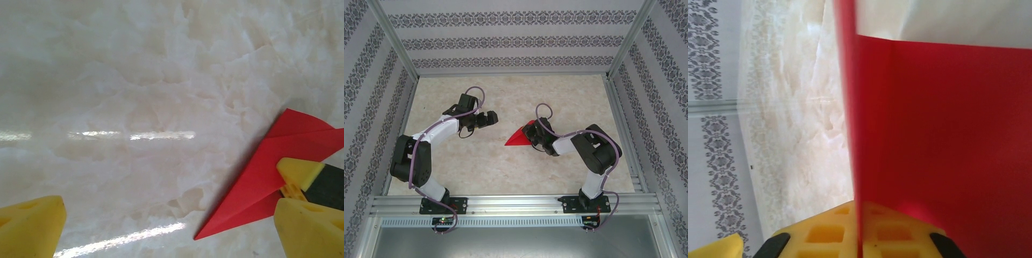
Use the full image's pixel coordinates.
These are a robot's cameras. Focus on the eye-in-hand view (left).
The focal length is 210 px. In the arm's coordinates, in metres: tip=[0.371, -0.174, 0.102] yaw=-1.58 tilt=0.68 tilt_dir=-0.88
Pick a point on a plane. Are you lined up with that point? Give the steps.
Plane: at (263, 177)
Spot straight below the gripper: (111, 169)
Error right in the image ~ 0.152 m
Error up in the image ~ -0.020 m
Image right, in the arm's axes = (cos(yaw), sin(yaw)) = (cos(-1.58), sin(-1.58)) = (-0.009, -1.000)
Image up, in the arm's axes = (-sin(yaw), cos(yaw)) = (1.000, -0.009)
Move = error right * image right + error up * image up = 0.152 * (-0.009, -1.000) + (-0.020) * (1.000, -0.009) = (-0.021, -0.152) m
Goal = tip + move = (0.371, -0.174) + (-0.021, -0.152) = (0.350, -0.326) m
Length of the move = sqrt((-0.021)**2 + (-0.152)**2) = 0.153 m
Lined up (within 0.02 m)? 0.153 >= 0.02, so no
